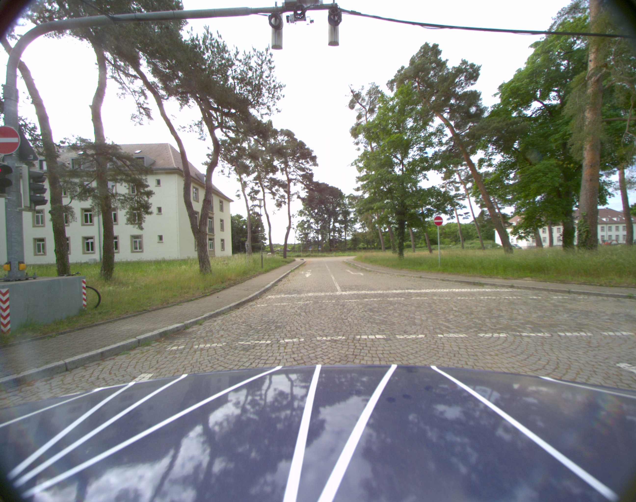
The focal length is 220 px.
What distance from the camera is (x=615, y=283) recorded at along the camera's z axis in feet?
25.3

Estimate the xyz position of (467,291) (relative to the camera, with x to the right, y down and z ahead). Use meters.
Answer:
(5.90, 1.49, 8.89)

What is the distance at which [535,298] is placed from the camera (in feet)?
24.5

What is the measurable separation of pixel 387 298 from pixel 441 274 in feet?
21.6

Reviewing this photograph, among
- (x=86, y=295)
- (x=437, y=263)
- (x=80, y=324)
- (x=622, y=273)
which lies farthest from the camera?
(x=437, y=263)

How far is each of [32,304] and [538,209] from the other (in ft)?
82.2

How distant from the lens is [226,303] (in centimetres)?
749

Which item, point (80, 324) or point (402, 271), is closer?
point (80, 324)

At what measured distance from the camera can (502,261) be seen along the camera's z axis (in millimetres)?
11277

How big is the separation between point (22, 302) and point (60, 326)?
2.88ft

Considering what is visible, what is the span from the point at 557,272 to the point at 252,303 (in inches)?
473

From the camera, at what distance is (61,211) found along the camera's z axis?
6.98 metres

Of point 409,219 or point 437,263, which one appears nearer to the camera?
point 437,263

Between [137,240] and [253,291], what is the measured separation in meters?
27.1

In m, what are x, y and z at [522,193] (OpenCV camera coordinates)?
(16.16, -4.75, 17.80)

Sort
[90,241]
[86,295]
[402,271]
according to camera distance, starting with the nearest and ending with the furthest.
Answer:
[86,295] < [402,271] < [90,241]

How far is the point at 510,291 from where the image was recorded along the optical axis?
863cm

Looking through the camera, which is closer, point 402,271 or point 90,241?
point 402,271

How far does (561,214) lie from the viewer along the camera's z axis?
16098mm

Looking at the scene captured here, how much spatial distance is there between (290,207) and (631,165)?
1176 inches

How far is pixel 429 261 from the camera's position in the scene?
13884mm

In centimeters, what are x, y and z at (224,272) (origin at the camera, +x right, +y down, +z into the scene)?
(-473, 94, 1114)

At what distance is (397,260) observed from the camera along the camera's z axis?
61.6 feet
